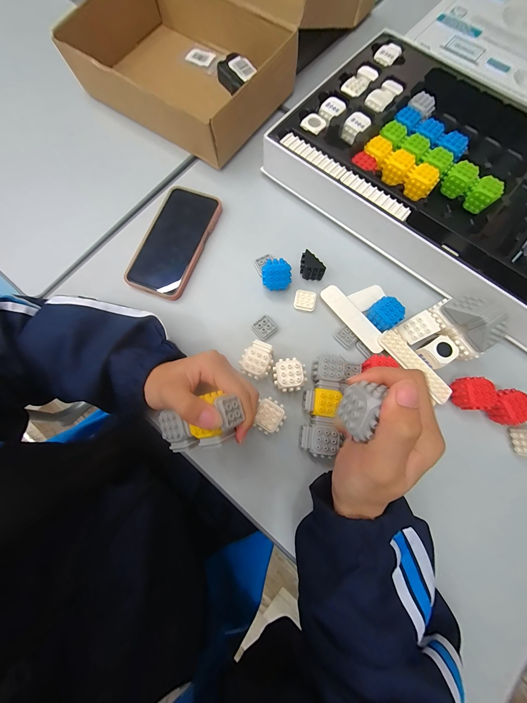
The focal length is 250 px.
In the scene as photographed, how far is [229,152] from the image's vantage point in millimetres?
389

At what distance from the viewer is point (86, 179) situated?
912mm

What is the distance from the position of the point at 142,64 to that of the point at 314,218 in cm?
44.2

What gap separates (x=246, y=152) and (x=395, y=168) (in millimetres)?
228

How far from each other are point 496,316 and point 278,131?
352 mm

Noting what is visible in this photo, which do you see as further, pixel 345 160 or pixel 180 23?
pixel 180 23

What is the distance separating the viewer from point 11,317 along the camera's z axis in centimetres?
27.4

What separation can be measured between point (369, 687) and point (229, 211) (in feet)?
1.71

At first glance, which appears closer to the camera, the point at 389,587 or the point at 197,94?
the point at 389,587

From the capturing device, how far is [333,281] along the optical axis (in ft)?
1.16

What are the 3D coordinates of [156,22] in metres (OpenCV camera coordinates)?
(-0.189, -0.584, 0.449)

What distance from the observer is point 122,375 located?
0.25 metres

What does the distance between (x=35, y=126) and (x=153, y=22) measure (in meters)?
0.54

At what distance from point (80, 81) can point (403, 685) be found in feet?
2.62

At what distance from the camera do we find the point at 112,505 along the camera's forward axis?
0.24 m

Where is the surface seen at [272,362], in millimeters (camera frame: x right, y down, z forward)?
(11, 13, 298)

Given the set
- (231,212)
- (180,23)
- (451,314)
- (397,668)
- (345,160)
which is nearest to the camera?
(397,668)

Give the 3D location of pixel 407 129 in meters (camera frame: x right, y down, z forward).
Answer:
(0.203, -0.313, 0.358)

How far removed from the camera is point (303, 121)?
0.35m

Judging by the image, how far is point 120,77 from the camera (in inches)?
13.80

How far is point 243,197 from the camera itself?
15.20 inches

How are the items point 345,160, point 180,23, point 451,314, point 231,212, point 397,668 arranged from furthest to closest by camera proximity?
1. point 180,23
2. point 231,212
3. point 345,160
4. point 451,314
5. point 397,668

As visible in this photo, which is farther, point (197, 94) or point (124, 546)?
point (197, 94)
